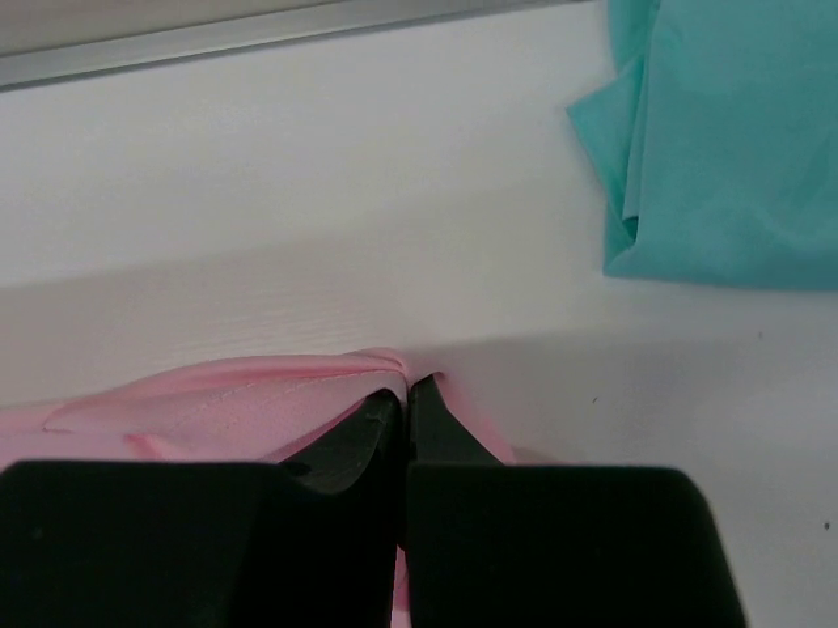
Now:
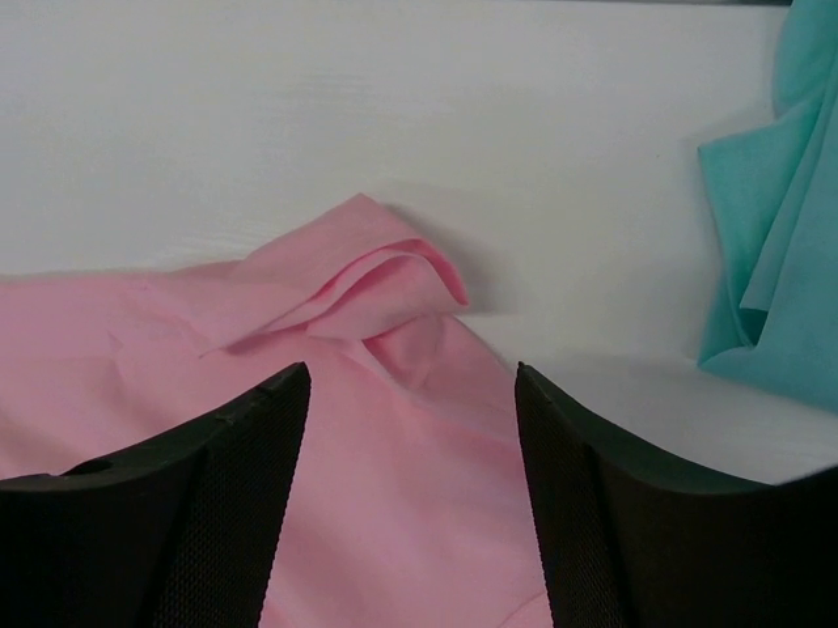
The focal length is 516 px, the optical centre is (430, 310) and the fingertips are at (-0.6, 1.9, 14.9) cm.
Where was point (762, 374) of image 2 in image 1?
[646, 263]
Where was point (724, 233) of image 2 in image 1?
[599, 168]
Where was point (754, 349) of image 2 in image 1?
[635, 244]
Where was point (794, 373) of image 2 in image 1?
[669, 256]
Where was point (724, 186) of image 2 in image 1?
[590, 132]
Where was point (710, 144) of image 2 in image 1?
[573, 104]
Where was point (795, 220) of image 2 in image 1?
[642, 139]
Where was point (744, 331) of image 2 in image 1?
[630, 236]
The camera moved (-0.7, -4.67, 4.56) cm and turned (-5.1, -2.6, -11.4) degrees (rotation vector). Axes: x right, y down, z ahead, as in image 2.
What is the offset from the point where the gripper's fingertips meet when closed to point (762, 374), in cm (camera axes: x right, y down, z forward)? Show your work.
In image 1: (646, 263)
Lens distortion: small
With the camera's turn undone = (646, 263) rotated by (5.1, 2.6, 11.4) degrees = (686, 263)
Disparity in y = 263 - 374 = -111 px
Pixels from centre = 263 - 310 = -47 px
Depth = (focal length * move down - pixels from centre * move ahead) / disparity = (516 * (-4.67) - (-47) * 4.56) / (-111) = (-2409.72 - (-214.32)) / (-111) = -2195.4 / (-111) = 19.8 cm
Right of the camera ~ 12.9 cm
Down from the camera ~ 2.5 cm
From the fingertips = (right, down, depth) - fingertips = (12.9, 2.5, 19.8) - (-0.6, 1.9, 14.9) = (13.5, 0.6, 4.9) cm
Between the fingers? no
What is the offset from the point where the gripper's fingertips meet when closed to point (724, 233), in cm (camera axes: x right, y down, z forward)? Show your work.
In image 1: (599, 168)
Lens distortion: small
With the camera's turn undone = (599, 168) rotated by (5.1, 2.6, 11.4) degrees = (661, 155)
Disparity in y = 155 - 233 = -78 px
Pixels from centre = 155 - 310 = -155 px
Depth = (focal length * move down - pixels from centre * move ahead) / disparity = (516 * (-4.67) - (-155) * 4.56) / (-78) = (-2409.72 - (-706.8)) / (-78) = -1702.92 / (-78) = 21.8 cm
Right of the camera ~ 12.6 cm
Down from the camera ~ -3.3 cm
From the fingertips = (right, down, depth) - fingertips = (12.6, -3.3, 21.8) - (-0.6, 1.9, 14.9) = (13.2, -5.2, 6.9) cm
Between the fingers? no
